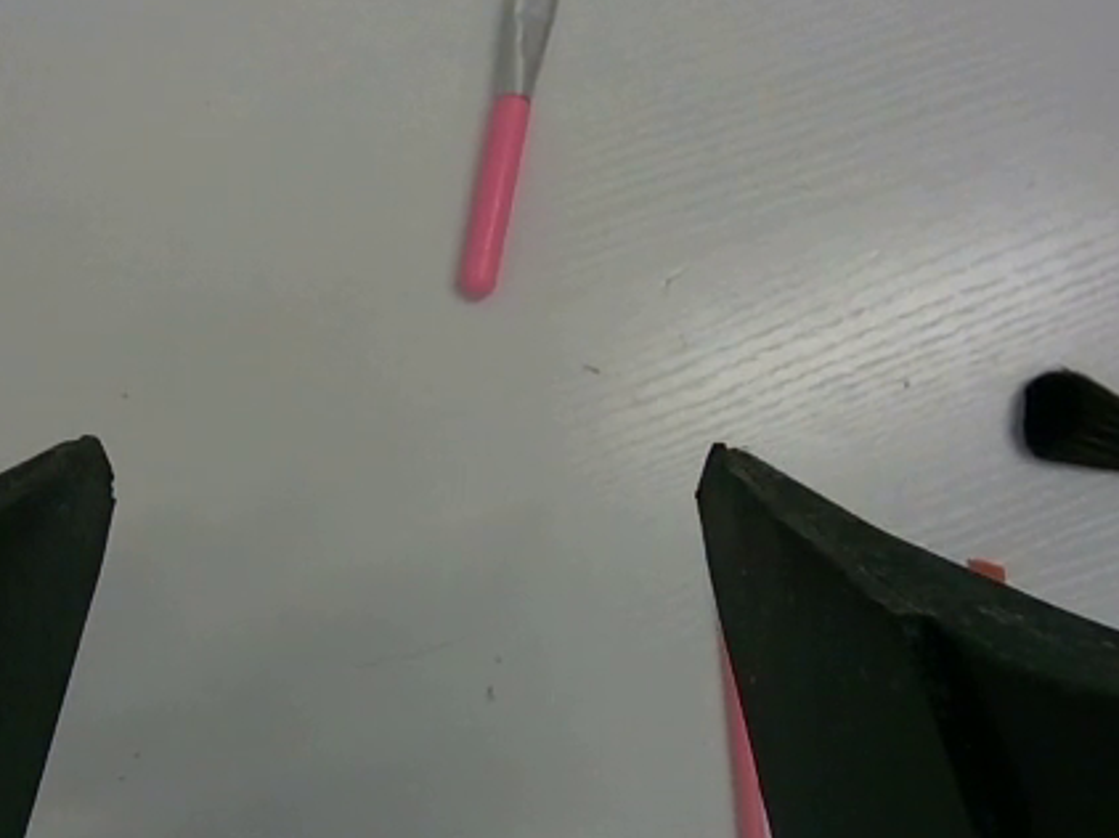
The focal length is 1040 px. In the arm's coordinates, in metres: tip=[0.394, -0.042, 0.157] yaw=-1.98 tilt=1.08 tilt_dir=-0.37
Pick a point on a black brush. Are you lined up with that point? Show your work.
Black brush: at (1117, 428)
Where the gripper would land if it went straight down: (467, 506)
Error right in the picture ≈ 0.176 m
Error up in the picture ≈ 0.016 m
Picture right, in the arm's axes = (cos(yaw), sin(yaw)) = (cos(-1.98), sin(-1.98)) = (-0.398, -0.917)
Picture up, in the arm's axes = (-sin(yaw), cos(yaw)) = (0.917, -0.398)
Move = error right × picture right + error up × picture up = 0.176 × (-0.398, -0.917) + 0.016 × (0.917, -0.398) = (-0.055, -0.168) m
Target = tip + move = (0.394, -0.042) + (-0.055, -0.168) = (0.339, -0.210) m
Distance to move = √((-0.055)² + (-0.168)²) = 0.177 m
Lined up (within 0.02 m)? 0.177 ≥ 0.02, so no
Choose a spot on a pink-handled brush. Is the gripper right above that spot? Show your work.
Pink-handled brush: at (507, 123)
Where the gripper would land if it went straight down: (467, 506)
Error right in the picture ≈ 0.014 m
Error up in the picture ≈ 0.108 m
Picture right, in the arm's axes = (cos(yaw), sin(yaw)) = (cos(-1.98), sin(-1.98)) = (-0.398, -0.917)
Picture up, in the arm's axes = (-sin(yaw), cos(yaw)) = (0.917, -0.398)
Move = error right × picture right + error up × picture up = 0.014 × (-0.398, -0.917) + 0.108 × (0.917, -0.398) = (0.093, -0.056) m
Target = tip + move = (0.394, -0.042) + (0.093, -0.056) = (0.487, -0.098) m
Distance to move = √(0.093² + (-0.056)²) = 0.109 m
Lined up (within 0.02 m)? 0.109 ≥ 0.02, so no
